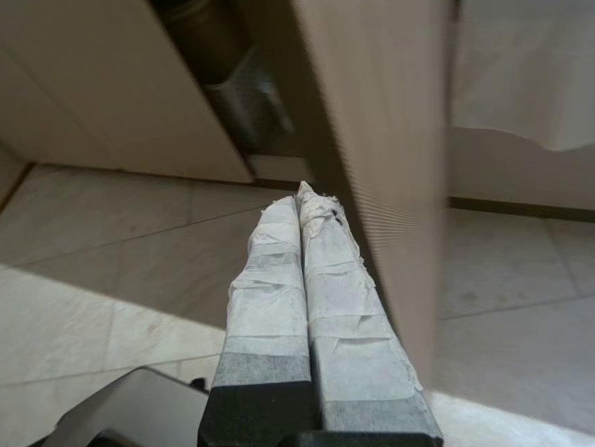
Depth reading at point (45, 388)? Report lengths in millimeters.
roughly 943 mm
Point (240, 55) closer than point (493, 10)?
no
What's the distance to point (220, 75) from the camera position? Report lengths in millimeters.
roughly 902 mm
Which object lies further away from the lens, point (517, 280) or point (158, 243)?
point (158, 243)
